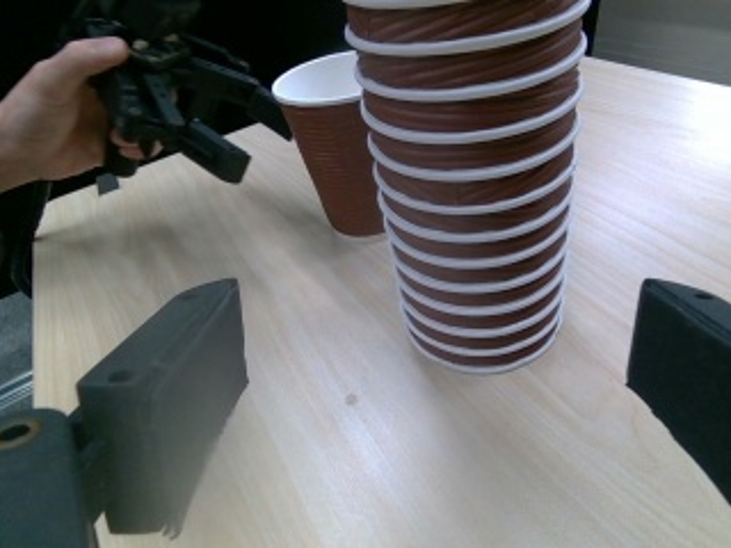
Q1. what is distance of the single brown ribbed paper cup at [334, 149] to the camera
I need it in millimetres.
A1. About 311 millimetres.

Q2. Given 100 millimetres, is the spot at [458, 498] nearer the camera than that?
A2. No.

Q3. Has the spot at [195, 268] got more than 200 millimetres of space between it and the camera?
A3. Yes.

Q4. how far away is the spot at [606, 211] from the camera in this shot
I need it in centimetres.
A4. That's 32.9 centimetres.

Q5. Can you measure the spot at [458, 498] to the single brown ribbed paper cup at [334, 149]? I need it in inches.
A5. They're about 8.3 inches apart.

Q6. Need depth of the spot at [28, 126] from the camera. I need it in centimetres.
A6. Roughly 33.6 centimetres from the viewpoint.

